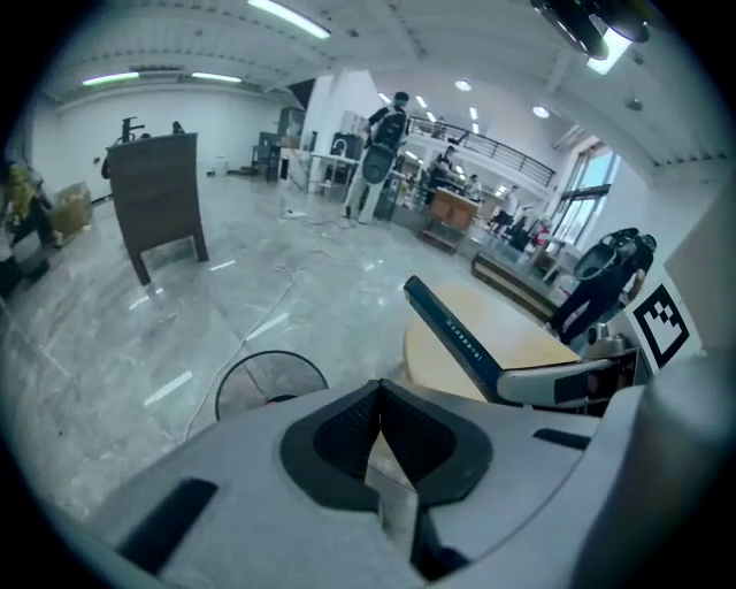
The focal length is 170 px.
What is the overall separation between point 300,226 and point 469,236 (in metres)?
2.33

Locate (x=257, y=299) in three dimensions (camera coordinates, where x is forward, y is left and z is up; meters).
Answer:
(0.767, 0.586, -0.027)

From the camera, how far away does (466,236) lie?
2.36m

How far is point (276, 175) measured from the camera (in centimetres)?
314.8

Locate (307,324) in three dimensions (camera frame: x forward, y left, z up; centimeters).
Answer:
(76.0, 30.8, -14.1)

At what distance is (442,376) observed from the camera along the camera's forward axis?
227 mm

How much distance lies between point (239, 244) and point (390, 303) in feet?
3.87

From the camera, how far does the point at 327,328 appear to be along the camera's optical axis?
2.564 ft

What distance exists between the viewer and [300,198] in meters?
2.50

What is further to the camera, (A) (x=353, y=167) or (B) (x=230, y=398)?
(A) (x=353, y=167)

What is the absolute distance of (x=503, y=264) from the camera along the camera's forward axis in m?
2.11

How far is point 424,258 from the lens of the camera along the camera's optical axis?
186.9 cm

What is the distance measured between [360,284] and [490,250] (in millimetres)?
2206

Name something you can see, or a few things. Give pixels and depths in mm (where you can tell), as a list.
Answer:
- bin (273,381): 414 mm
- dark cabinet (161,196)

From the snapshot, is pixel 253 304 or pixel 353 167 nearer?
pixel 253 304

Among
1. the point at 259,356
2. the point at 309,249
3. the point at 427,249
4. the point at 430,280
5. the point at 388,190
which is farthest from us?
the point at 388,190

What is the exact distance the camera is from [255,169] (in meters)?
3.40

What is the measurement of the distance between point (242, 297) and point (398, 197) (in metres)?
2.74
